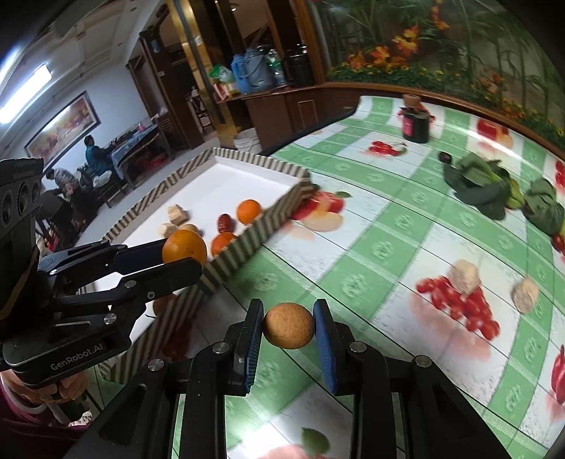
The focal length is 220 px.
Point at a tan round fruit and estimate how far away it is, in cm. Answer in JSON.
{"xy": [287, 324], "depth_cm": 10.5}
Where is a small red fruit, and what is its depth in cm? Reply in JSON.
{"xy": [426, 284], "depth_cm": 16.0}
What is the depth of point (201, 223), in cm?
27.8
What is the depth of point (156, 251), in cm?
14.5
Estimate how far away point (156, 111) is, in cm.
322.1
